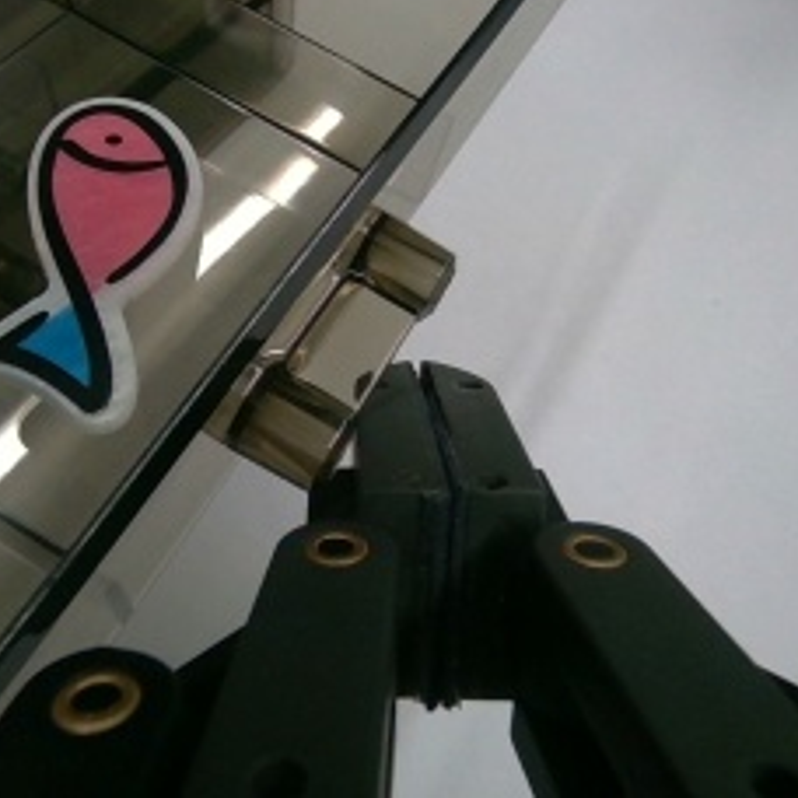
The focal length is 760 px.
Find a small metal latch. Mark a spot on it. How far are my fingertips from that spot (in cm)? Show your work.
Where the fingertips would meet: at (419, 421), depth ≈ 11.2 cm
Small metal latch: at (281, 421), depth ≈ 9.1 cm
Forward = object depth - fingertip depth = 9.1 - 11.2 = -2.1 cm
Right of the fingertips ≈ -1.8 cm
Down from the fingertips ≈ -0.1 cm
Distance = √(forward² + right² + down²) = √((-2.1)² + (-1.8)² + (-0.1)²) = 2.8 cm
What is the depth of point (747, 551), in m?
0.17
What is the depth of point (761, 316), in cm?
20.5
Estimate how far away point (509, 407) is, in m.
0.18
